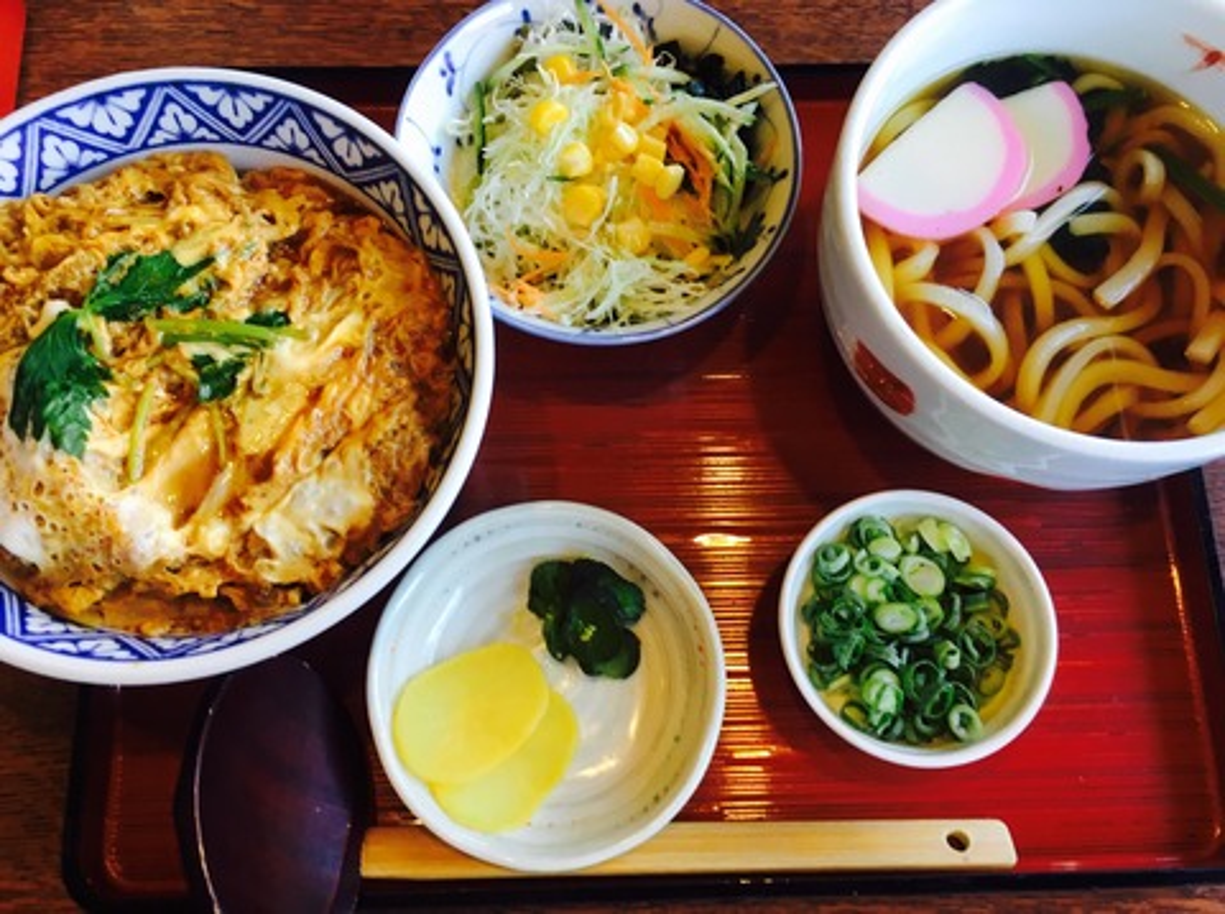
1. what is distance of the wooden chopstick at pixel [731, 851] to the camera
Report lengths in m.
About 0.465 m
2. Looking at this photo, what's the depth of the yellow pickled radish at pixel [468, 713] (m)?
About 0.477 m
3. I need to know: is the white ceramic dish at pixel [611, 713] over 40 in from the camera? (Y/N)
N
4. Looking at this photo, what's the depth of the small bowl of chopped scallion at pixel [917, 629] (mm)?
About 475 mm
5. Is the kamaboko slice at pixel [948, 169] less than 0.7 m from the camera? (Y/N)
Y
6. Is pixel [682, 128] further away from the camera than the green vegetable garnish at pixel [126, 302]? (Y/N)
Y
